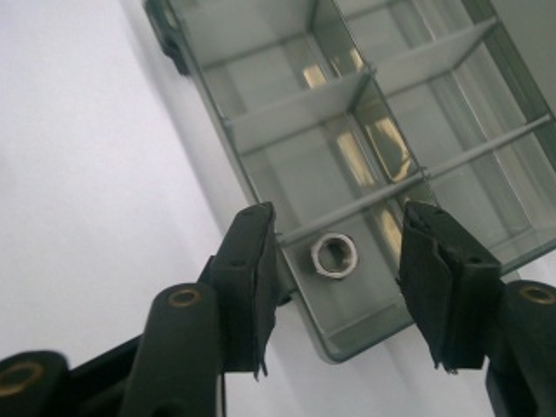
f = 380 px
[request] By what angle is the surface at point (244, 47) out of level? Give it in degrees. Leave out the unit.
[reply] 90
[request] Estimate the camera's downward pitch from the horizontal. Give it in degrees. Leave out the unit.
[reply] 81
